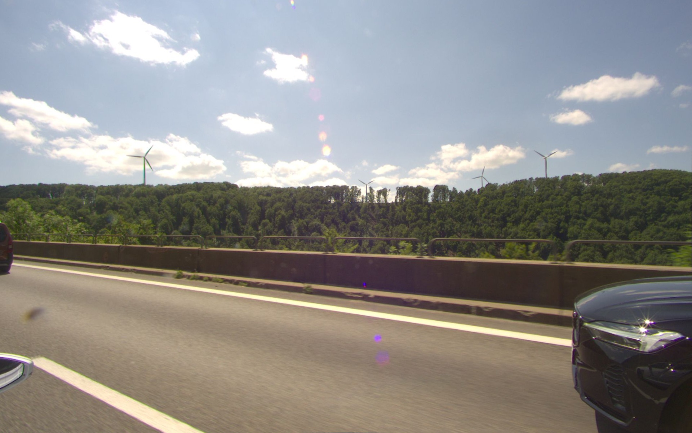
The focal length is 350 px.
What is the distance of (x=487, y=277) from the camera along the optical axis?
6.67 m

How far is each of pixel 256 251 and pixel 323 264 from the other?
7.86 feet

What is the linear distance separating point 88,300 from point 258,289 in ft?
11.6

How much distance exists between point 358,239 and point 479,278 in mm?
2881

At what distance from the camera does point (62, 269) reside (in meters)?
13.2

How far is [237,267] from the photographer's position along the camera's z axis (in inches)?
408

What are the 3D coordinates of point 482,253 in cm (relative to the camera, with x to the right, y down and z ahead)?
(507, 107, 1322)

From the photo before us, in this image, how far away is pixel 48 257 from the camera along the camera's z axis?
16.4m

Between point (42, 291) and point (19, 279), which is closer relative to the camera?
point (42, 291)

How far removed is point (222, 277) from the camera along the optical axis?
9890 mm

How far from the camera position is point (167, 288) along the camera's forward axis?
8935 millimetres

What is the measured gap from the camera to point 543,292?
6169mm

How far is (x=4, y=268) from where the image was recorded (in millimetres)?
13469

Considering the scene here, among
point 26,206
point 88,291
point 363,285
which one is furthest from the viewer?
point 26,206

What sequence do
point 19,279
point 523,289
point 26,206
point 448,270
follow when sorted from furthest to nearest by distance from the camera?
point 26,206, point 19,279, point 448,270, point 523,289

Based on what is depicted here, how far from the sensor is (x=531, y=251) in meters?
14.2

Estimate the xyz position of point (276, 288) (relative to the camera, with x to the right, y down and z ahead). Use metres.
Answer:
(-1.69, 1.54, 8.64)

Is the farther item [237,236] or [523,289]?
[237,236]

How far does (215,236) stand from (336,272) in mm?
4911

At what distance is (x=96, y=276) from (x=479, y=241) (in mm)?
11436

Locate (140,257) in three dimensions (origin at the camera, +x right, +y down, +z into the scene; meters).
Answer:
(-7.70, 1.23, 13.21)

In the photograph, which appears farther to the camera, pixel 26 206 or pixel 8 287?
pixel 26 206

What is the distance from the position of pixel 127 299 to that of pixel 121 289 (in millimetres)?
1546
